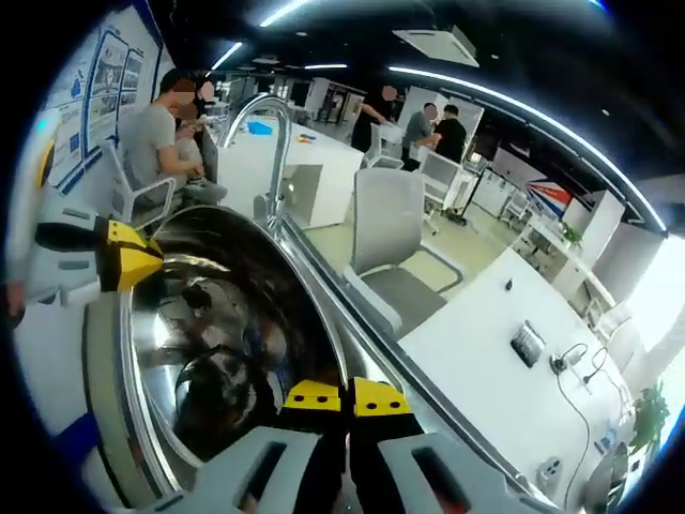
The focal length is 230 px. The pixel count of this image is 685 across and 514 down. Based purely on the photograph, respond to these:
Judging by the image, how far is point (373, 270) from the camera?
1.121 metres

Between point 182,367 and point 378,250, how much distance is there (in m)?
0.814

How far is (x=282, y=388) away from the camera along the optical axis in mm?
127

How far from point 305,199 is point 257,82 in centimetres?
482.7

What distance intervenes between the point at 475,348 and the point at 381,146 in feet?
8.877

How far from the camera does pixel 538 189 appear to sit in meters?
3.805

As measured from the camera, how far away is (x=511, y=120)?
327.8 cm

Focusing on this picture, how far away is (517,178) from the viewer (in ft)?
13.483

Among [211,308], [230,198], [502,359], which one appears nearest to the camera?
[211,308]

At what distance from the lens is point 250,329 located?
0.141 m

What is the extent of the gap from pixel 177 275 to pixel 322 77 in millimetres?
6158

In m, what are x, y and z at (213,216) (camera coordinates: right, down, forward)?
(-0.084, -0.029, 0.115)

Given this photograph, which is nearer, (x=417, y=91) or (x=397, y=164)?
(x=397, y=164)

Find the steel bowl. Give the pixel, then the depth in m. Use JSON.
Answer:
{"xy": [214, 322], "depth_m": 0.144}

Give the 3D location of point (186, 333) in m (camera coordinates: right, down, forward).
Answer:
(-0.134, 0.055, 0.138)

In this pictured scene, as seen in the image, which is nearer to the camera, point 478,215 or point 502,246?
point 502,246

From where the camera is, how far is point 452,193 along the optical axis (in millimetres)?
2327

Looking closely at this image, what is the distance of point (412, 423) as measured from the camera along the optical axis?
0.062m
